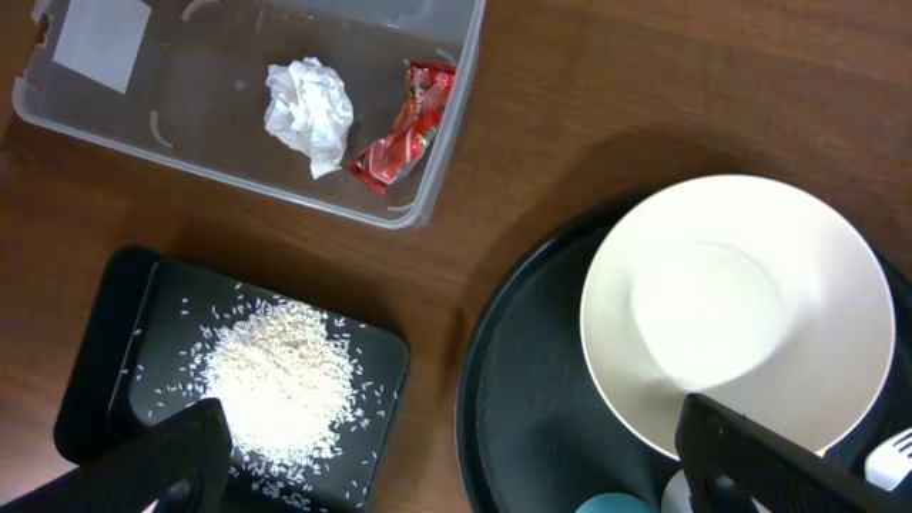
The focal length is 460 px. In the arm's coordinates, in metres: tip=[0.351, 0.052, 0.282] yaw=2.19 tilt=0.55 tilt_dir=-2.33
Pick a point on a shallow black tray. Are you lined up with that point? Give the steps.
Shallow black tray: at (552, 453)
Spot straight below the gripper: (496, 327)
Gap right in the picture ≈ 0.044 m
Gap up in the picture ≈ -0.100 m
Picture right, in the arm's axes = (cos(yaw), sin(yaw)) = (cos(2.19), sin(2.19)) = (-0.580, 0.814)
Picture up, in the arm's axes = (-sin(yaw), cos(yaw)) = (-0.814, -0.580)
Move = gap right × picture right + gap up × picture up = 0.044 × (-0.580, 0.814) + (-0.100) × (-0.814, -0.580) = (0.056, 0.094) m
Target = tip + move = (0.351, 0.052) + (0.056, 0.094) = (0.407, 0.146) m
Length of the move = √(0.056² + 0.094²) = 0.109 m
Lined up (within 0.02 m)? 0.109 ≥ 0.02, so no
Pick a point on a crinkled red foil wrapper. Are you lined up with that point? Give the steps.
Crinkled red foil wrapper: at (381, 164)
Spot straight below the gripper: (496, 327)
Gap right in the picture ≈ -0.091 m
Gap up in the picture ≈ 0.130 m
Picture right, in the arm's axes = (cos(yaw), sin(yaw)) = (cos(2.19), sin(2.19)) = (-0.580, 0.814)
Picture up, in the arm's axes = (-sin(yaw), cos(yaw)) = (-0.814, -0.580)
Move = gap right × picture right + gap up × picture up = -0.091 × (-0.580, 0.814) + 0.130 × (-0.814, -0.580) = (-0.053, -0.149) m
Target = tip + move = (0.351, 0.052) + (-0.053, -0.149) = (0.298, -0.097) m
Length of the move = √((-0.053)² + (-0.149)²) = 0.158 m
Lined up (within 0.02 m)? 0.158 ≥ 0.02, so no
